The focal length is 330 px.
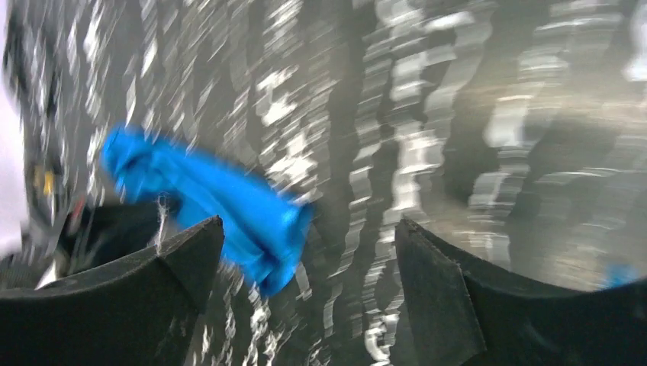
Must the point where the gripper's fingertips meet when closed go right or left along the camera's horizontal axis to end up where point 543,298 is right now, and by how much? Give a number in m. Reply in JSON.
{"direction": "right", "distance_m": 0.040}

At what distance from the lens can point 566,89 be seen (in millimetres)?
186

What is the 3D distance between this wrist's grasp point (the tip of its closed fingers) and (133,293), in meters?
0.082

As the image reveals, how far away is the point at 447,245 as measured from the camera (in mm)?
106

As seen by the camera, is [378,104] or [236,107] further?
[236,107]

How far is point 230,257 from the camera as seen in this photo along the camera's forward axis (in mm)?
318

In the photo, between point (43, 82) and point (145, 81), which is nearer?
point (145, 81)

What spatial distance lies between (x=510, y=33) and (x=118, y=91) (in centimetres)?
42.9

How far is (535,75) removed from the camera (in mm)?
192

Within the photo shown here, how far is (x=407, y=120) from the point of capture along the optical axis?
23.4 centimetres

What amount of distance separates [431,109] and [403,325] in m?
0.168

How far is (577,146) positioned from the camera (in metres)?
0.187

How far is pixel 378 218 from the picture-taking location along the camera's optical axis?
0.257m

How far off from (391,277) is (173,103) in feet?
0.951

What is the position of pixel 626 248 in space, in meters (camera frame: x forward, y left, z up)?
(0.183, -0.169, -0.035)

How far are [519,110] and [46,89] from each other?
64.5 centimetres

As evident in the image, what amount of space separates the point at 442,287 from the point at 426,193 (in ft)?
0.508

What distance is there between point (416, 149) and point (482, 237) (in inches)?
2.92

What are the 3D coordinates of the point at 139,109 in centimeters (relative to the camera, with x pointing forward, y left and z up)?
(39.5, 22.3, 9.3)

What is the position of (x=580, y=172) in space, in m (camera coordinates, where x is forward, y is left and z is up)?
(0.188, -0.147, 0.008)

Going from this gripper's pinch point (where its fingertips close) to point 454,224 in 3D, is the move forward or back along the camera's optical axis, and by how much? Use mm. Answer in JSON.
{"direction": "forward", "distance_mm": 80}

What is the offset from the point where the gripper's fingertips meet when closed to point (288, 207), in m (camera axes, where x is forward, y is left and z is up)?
(0.129, 0.022, 0.000)

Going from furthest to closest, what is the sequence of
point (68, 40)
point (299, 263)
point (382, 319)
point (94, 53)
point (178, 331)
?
point (68, 40) → point (94, 53) → point (299, 263) → point (382, 319) → point (178, 331)

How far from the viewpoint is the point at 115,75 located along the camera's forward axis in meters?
0.410

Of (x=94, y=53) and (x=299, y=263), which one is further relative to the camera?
(x=94, y=53)

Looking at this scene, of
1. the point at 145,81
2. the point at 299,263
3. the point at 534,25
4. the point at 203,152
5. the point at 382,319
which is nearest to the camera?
the point at 534,25

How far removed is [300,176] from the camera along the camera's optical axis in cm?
28.9
